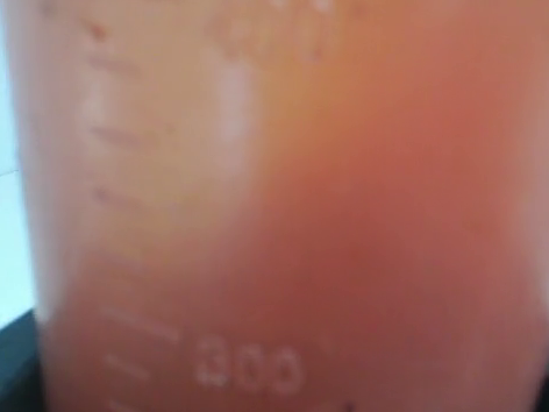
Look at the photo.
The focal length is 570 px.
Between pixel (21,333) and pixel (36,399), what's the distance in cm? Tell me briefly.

The straight-line distance between pixel (21,333) and pixel (36,399) is 1.2 cm.

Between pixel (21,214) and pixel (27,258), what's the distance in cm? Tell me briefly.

The straight-line distance between pixel (21,214) and pixel (27,258) is 4.6 cm.

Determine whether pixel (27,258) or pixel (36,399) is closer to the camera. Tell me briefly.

In the depth comparison of pixel (27,258) and pixel (36,399), the closer one is pixel (36,399).

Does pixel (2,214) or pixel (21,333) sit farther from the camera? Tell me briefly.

Between pixel (2,214) and pixel (21,333), the more distant from the lens is pixel (2,214).

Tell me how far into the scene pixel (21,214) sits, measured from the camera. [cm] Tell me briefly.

The distance from the camera to pixel (21,214) is 43.8 cm.

